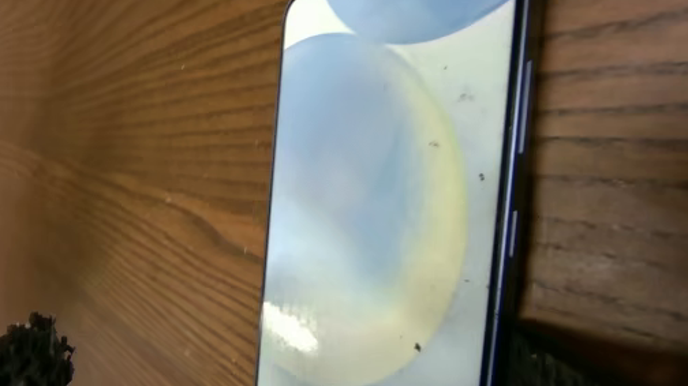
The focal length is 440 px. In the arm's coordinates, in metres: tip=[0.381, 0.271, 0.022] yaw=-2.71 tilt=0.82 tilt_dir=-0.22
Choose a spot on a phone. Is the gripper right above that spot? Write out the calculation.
Phone: pixel (403, 116)
Going straight down, the gripper lands at: (364, 316)
Offset right in the image ≈ 0.011 m
Offset up in the image ≈ 0.051 m
Image right, in the arm's axes = (cos(yaw), sin(yaw)) = (cos(-2.71), sin(-2.71)) = (-0.908, -0.418)
Image up, in the arm's axes = (-sin(yaw), cos(yaw)) = (0.418, -0.908)
Move = offset right × image right + offset up × image up = 0.011 × (-0.908, -0.418) + 0.051 × (0.418, -0.908) = (0.011, -0.051) m
New position = tip + move = (0.381, 0.271) + (0.011, -0.051) = (0.392, 0.220) m
Length of the move = √(0.011² + (-0.051)²) = 0.052 m
Lined up (within 0.02 m)? 0.052 ≥ 0.02, so no
